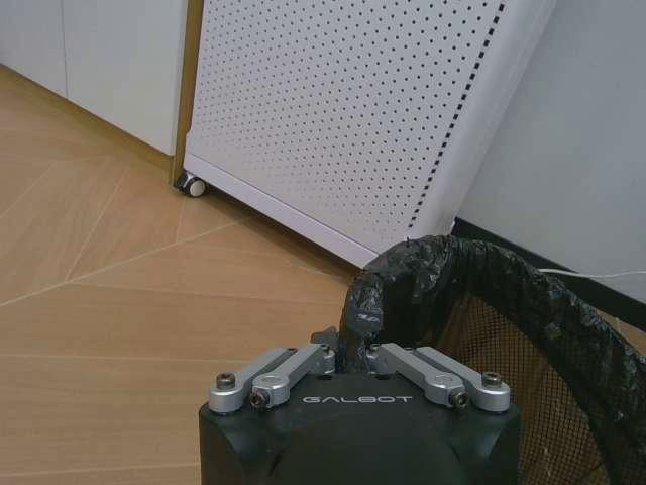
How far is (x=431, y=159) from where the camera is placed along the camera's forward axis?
0.600 m

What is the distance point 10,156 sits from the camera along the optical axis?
848mm

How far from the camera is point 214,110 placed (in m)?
0.797

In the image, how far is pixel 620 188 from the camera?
88.0 cm

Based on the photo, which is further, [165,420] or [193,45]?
[193,45]

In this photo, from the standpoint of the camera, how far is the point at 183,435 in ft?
1.421

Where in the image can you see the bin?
(404,293)

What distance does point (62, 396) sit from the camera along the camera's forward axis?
1.421 ft

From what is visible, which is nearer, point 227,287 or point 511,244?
point 227,287

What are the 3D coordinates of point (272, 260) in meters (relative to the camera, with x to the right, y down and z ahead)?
(-0.103, 0.023, 0.778)

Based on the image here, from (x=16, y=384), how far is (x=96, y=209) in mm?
416

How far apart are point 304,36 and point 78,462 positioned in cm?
64.6

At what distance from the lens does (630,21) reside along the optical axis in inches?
31.18

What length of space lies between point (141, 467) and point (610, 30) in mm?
1098

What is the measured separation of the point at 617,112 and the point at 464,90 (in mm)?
527

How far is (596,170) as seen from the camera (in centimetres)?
89.4

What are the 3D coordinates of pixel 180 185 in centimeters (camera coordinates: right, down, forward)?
(-32.3, -14.1, 88.8)
